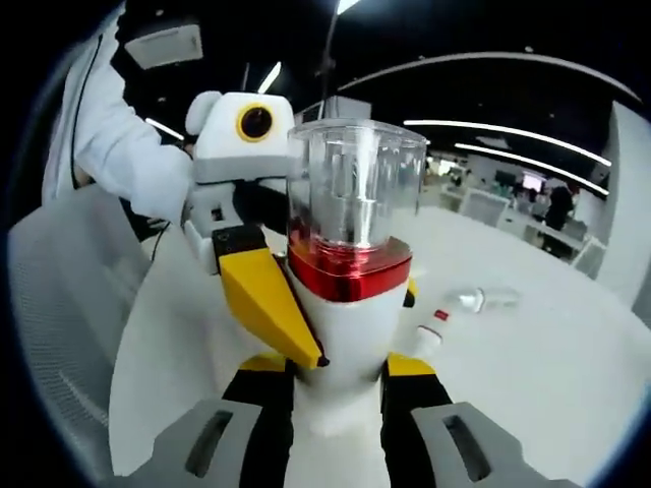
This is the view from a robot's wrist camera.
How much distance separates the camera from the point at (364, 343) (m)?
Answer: Around 0.073 m
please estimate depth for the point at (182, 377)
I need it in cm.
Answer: Around 12.2 cm
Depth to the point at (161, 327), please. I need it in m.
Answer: Around 0.162 m
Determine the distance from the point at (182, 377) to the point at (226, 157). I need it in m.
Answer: Around 0.177 m
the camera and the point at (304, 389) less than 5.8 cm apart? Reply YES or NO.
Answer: NO
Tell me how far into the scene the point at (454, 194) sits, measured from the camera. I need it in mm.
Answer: Around 2274 mm
